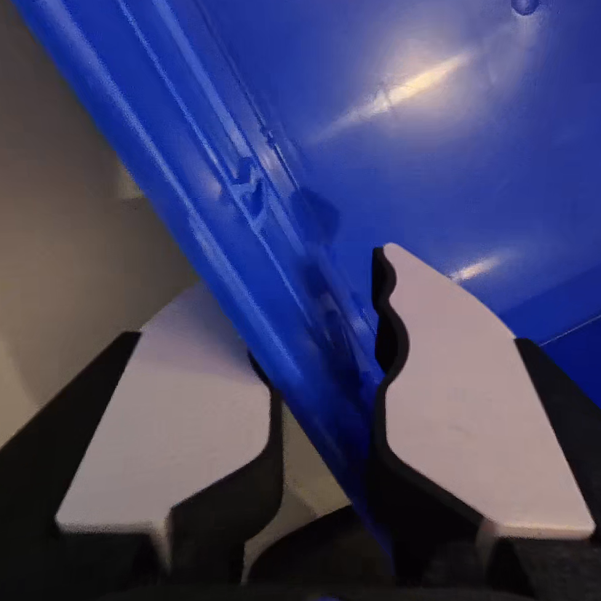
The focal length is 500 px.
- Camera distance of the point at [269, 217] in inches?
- about 4.5 inches
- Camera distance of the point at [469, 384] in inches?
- about 3.3 inches
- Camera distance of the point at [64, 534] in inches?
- about 2.5 inches
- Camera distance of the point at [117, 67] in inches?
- about 2.8 inches
